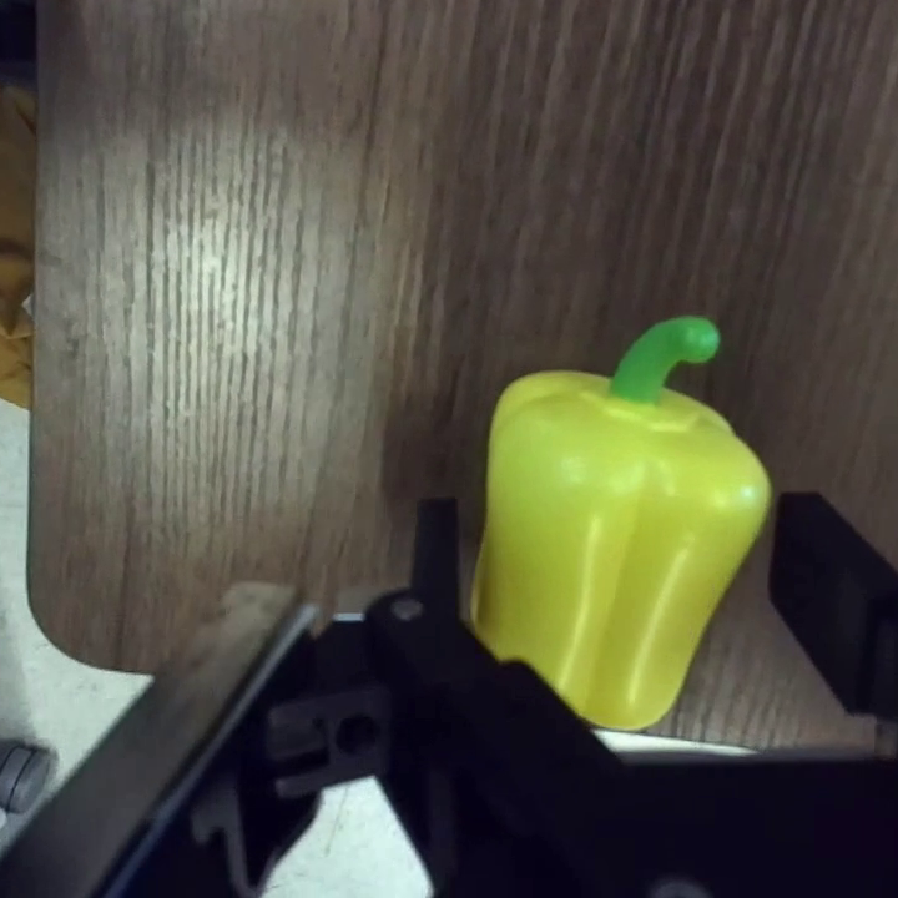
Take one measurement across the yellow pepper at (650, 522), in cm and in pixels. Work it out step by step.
Physical size ≈ 4.4 cm
Opposite edges: (487, 504), (758, 534)
Apparent size = √((758 - 487)² + (534 - 504)²) = 273 px
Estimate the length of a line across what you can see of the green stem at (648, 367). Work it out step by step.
Physical size ≈ 1.9 cm
Opposite edges: (615, 395), (708, 320)
Apparent size = √((708 - 615)² + (395 - 320)²) = 119 px
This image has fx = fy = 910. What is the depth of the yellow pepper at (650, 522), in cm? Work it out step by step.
Depth = focal length · physical size / apparent size = 910 · 4.4 / 273 = 14.7 cm
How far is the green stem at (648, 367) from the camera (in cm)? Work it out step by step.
Depth = focal length · physical size / apparent size = 910 · 1.9 / 119 = 14.5 cm
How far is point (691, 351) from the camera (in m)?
0.14
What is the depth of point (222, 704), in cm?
10.1
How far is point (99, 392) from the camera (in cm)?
17.6
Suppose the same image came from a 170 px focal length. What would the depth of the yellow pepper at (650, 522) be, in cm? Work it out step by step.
Depth = focal length · physical size / apparent size = 170 · 4.4 / 273 = 2.7 cm
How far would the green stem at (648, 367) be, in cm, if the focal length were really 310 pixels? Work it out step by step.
Depth = focal length · physical size / apparent size = 310 · 1.9 / 119 = 4.9 cm
